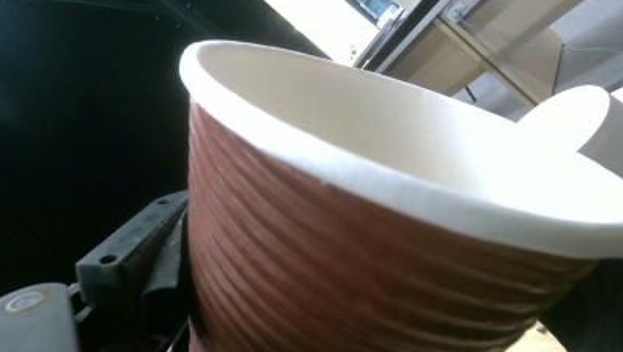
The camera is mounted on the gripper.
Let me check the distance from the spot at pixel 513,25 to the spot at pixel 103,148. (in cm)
about 162 cm
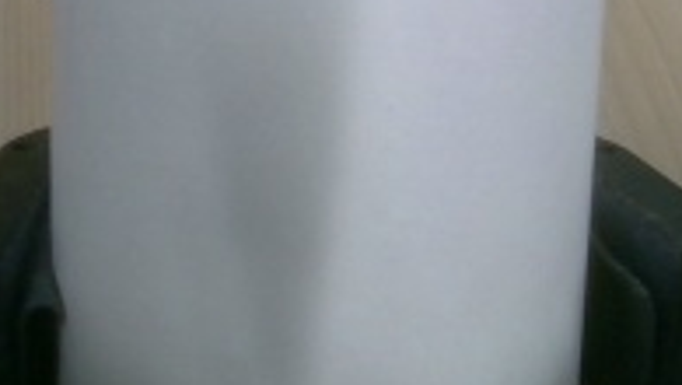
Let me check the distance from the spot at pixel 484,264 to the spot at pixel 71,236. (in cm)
about 3 cm
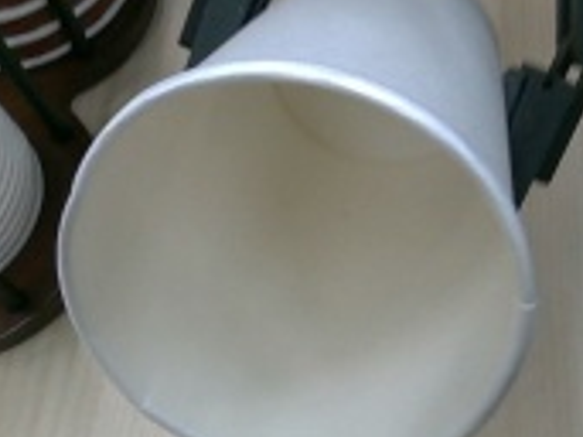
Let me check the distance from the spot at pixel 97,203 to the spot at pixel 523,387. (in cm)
about 16 cm
